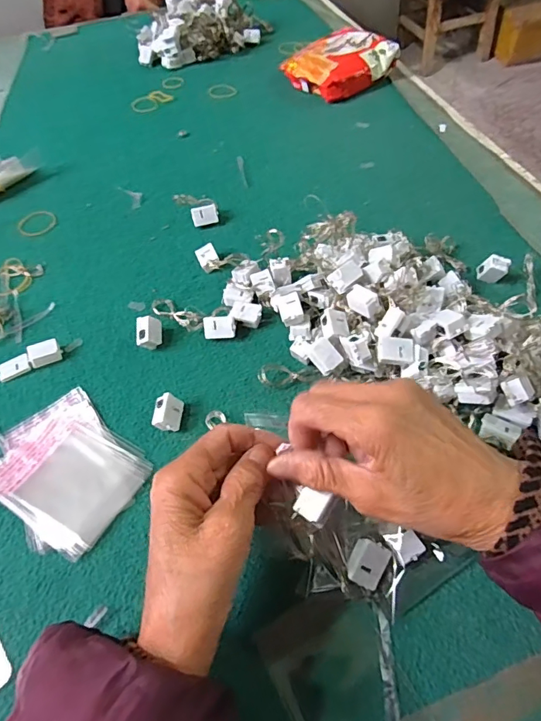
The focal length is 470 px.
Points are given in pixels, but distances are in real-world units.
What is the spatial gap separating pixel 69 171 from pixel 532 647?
2.169 feet

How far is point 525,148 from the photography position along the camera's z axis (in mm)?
1439

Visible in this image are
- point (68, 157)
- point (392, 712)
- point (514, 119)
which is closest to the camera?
point (392, 712)

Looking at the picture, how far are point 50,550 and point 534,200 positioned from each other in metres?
0.564

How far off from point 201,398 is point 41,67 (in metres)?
0.742

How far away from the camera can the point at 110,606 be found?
301 mm

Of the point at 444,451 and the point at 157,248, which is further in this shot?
the point at 157,248

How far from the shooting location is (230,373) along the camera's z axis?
40.1 centimetres

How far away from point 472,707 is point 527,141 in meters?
1.636

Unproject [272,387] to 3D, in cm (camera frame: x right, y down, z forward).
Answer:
(0.2, 2.2, 38.8)

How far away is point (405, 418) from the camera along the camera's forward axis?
235 millimetres

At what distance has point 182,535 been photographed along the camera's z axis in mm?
232

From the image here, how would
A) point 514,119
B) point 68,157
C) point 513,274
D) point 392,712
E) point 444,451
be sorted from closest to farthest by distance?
point 444,451 < point 392,712 < point 513,274 < point 68,157 < point 514,119

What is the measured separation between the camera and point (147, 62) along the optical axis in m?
0.747

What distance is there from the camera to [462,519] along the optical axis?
0.758ft

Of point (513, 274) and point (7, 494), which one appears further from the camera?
point (513, 274)

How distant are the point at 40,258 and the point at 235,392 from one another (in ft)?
0.921

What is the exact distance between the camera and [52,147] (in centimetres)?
62.3

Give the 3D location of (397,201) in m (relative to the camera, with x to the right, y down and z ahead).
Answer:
(0.143, -0.178, 0.522)

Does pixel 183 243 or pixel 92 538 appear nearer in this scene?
pixel 92 538

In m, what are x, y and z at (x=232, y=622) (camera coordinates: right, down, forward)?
(-0.024, 0.163, 0.290)

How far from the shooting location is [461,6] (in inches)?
67.94

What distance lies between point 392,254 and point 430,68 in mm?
1695
